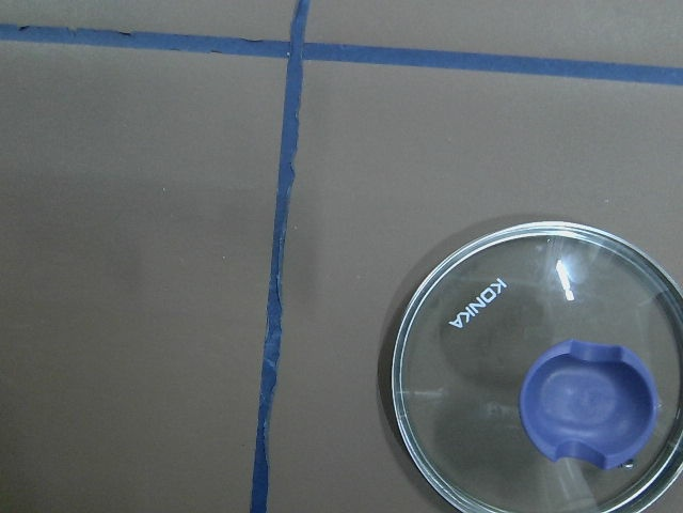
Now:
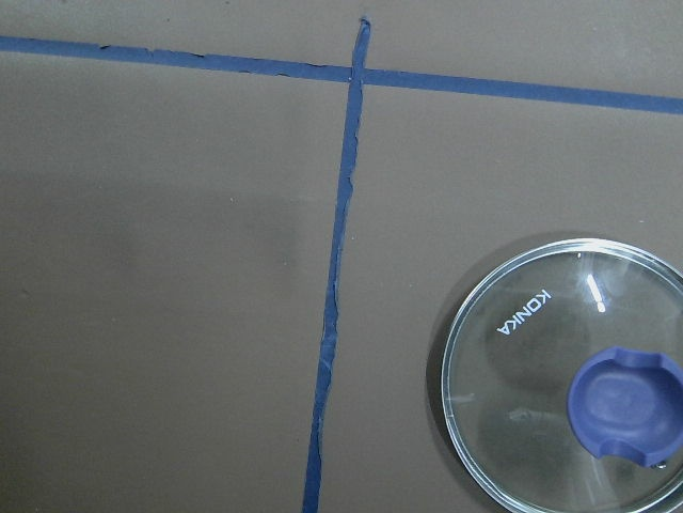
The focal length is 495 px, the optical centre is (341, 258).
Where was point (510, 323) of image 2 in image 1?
[463, 315]
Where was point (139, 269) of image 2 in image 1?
[68, 267]
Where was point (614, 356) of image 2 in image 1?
[569, 350]
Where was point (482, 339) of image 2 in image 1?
[437, 333]
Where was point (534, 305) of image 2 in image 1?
[488, 295]
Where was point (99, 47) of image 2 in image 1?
[18, 28]
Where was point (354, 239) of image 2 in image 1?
[297, 229]
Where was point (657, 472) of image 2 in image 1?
[625, 472]
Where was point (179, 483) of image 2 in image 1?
[118, 493]
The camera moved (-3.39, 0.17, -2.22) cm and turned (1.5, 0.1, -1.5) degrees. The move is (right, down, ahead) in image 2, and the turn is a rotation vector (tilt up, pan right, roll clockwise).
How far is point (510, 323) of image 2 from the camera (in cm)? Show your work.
Same point in image 1: (463, 315)
Lens distortion: small
With the camera's turn undone = (463, 315) rotated by (-1.5, -0.1, 1.5) degrees = (461, 331)
Disparity in x = 461 − 510 = -49 px
Pixels from centre = 461 − 341 = 120 px
Depth = (focal length × move right − pixels from centre × move ahead) ÷ disparity = (495 × (-3.39) − 120 × (-2.22)) ÷ (-49) = (-1678.05 − (-266.4)) ÷ (-49) = -1411.65 ÷ (-49) = 28.8 cm
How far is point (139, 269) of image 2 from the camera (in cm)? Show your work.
Same point in image 1: (68, 267)
Lens distortion: small
With the camera's turn undone = (68, 267) rotated by (-1.5, -0.1, 1.5) degrees = (66, 273)
Disparity in x = 66 − 139 = -73 px
Pixels from centre = 66 − 341 = -275 px
Depth = (focal length × move right − pixels from centre × move ahead) ÷ disparity = (495 × (-3.39) − (-275) × (-2.22)) ÷ (-73) = (-1678.05 − 610.5) ÷ (-73) = -2288.55 ÷ (-73) = 31.4 cm
